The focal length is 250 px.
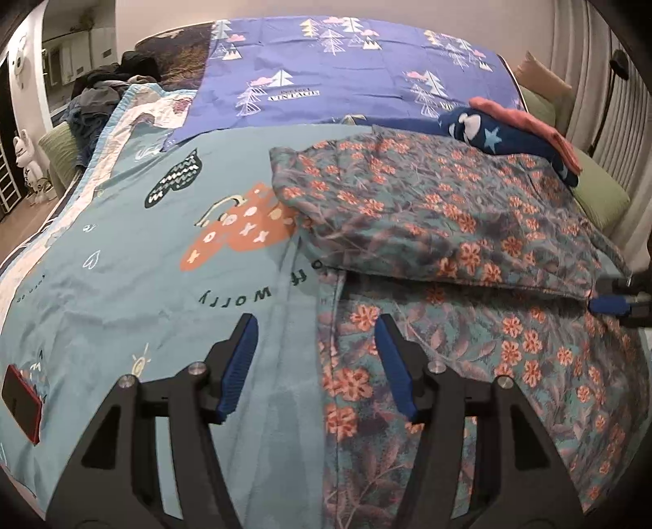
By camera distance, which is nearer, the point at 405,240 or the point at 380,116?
the point at 405,240

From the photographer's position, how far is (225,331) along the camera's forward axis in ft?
0.541

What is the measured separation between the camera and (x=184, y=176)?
415 millimetres

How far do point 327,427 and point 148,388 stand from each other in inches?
3.39

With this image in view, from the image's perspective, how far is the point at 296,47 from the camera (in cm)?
75.9

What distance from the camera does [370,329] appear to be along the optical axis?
0.141m

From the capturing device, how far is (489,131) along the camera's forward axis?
0.369m

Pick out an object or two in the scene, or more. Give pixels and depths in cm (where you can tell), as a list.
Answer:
- navy star-print garment (489, 138): 37.2 cm
- blue tree-print sheet (346, 73): 71.8 cm
- teal bedsheet (143, 265): 27.8 cm
- teal floral garment (428, 212): 21.7 cm
- green pillow (599, 195)

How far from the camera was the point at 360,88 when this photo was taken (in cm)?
67.7

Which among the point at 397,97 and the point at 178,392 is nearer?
the point at 178,392

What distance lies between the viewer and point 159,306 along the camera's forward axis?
0.213 m

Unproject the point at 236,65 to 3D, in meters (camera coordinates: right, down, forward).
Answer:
(-0.321, -0.780, 0.761)

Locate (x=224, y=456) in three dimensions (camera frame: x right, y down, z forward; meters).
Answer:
(-0.052, 0.114, 0.103)

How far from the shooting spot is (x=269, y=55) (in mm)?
760

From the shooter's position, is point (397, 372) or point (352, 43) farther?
point (352, 43)

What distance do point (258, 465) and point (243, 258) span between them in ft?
0.535

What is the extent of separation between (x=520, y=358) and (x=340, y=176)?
9.44 inches

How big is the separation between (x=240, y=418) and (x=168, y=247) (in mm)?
250
